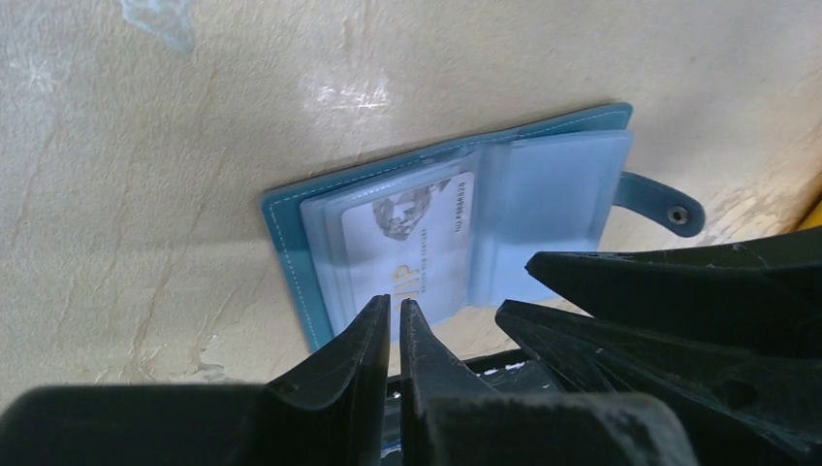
Question: Estimate how far the white credit card near 406,230 sits to the left or right of the gripper tips. I need it in m.
Answer: Right 0.004 metres.

Question: Work out how far the white credit card near 406,230 is from the camera's viewpoint. I need it in m.
Answer: 0.160 metres.

